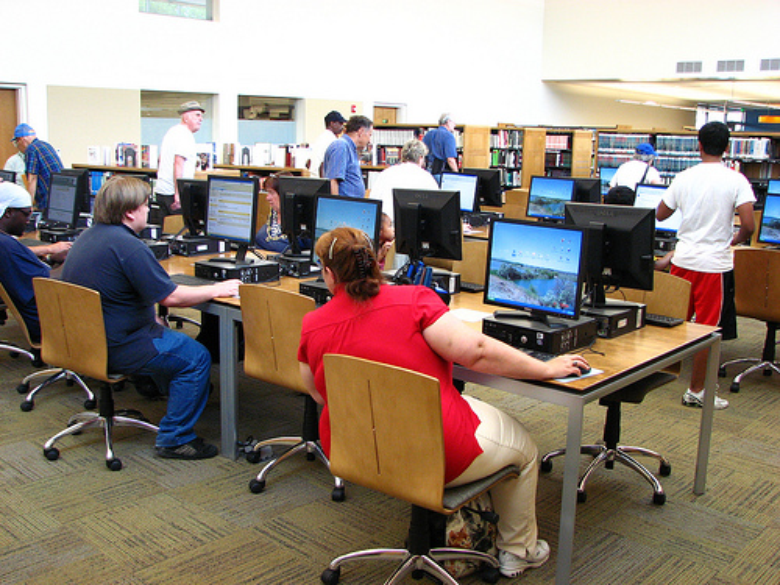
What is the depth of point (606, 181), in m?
9.086
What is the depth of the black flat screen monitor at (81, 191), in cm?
540.2
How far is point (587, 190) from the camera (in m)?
6.805
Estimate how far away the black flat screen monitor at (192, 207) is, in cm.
471.1
